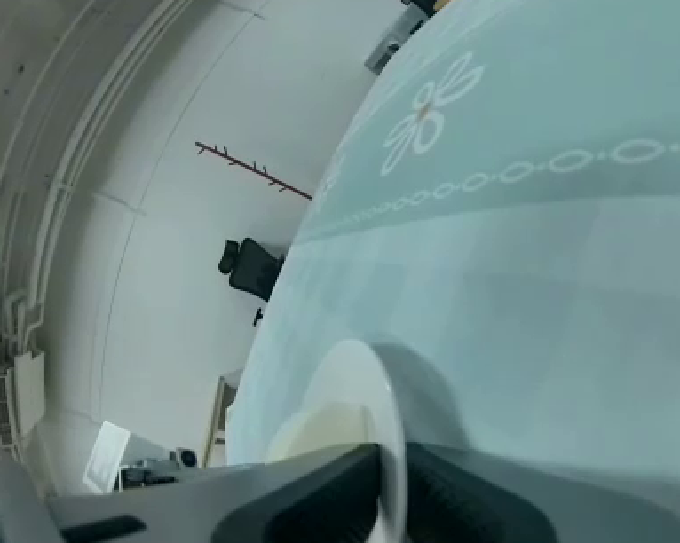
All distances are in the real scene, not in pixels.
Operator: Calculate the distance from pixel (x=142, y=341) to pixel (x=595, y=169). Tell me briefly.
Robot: I'd say 3.417 metres.
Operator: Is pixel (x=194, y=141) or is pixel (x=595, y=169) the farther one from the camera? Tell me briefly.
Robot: Probably pixel (x=194, y=141).
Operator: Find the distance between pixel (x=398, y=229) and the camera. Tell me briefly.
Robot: The camera is 0.195 metres from pixel (x=398, y=229).
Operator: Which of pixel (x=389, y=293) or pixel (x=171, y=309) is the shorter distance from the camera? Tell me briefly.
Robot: Pixel (x=389, y=293) sits closer.
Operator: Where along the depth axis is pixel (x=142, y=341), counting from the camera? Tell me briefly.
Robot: Approximately 2.565 metres.
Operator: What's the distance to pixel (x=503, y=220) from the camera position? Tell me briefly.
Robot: Around 0.106 metres.
